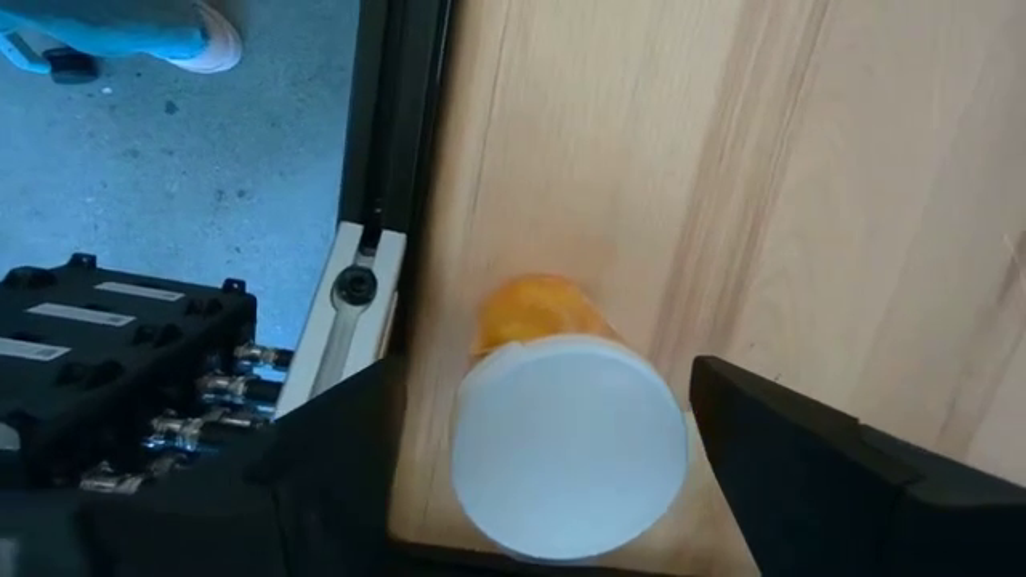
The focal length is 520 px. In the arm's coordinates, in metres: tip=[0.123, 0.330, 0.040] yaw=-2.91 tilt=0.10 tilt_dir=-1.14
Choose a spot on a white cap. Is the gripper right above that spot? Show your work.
White cap: at (571, 431)
Where the gripper would land: (562, 374)
Gap right in the image ≈ 0.000 m
Gap up in the image ≈ -0.003 m
Image right, in the arm's axes = (cos(yaw), sin(yaw)) = (cos(-2.91), sin(-2.91)) = (-0.973, -0.230)
Image up, in the arm's axes = (-sin(yaw), cos(yaw)) = (0.230, -0.973)
Move = gap right × image right + gap up × image up = 0.000 × (-0.973, -0.230) + (-0.003) × (0.230, -0.973) = (-0.001, 0.003) m
New position = tip + move = (0.123, 0.330) + (-0.001, 0.003) = (0.122, 0.333) m
Length of the move = √((-0.001)² + 0.003²) = 0.003 m
Lined up (within 0.02 m)? 0.003 < 0.02, so yes
